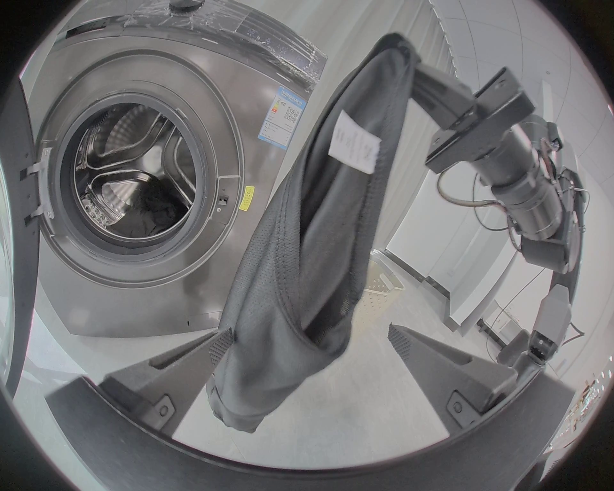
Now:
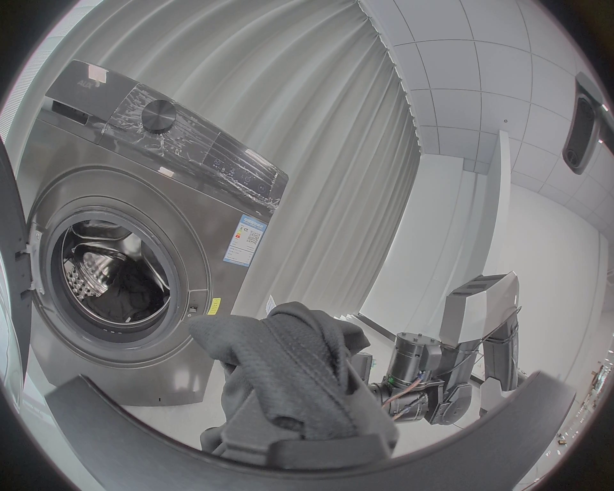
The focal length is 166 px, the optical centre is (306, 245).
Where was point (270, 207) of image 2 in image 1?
[310, 81]
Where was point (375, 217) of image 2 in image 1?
[409, 144]
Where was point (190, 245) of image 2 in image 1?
[220, 120]
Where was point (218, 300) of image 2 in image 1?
[251, 189]
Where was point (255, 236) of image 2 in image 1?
[294, 113]
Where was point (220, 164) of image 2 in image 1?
[255, 33]
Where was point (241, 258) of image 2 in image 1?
[278, 138]
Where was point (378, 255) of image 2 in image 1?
[409, 189]
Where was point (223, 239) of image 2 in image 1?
[258, 112]
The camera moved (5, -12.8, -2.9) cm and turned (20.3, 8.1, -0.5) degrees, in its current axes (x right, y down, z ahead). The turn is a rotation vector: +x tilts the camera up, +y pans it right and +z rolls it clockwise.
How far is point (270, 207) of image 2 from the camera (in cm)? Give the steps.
Same point in image 1: (310, 81)
Lens distortion: too large to triangulate
Depth by eye ≈ 35.9 cm
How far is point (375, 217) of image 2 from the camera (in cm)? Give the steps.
Same point in image 1: (409, 144)
Lens distortion: too large to triangulate
Depth by eye ≈ 165.0 cm
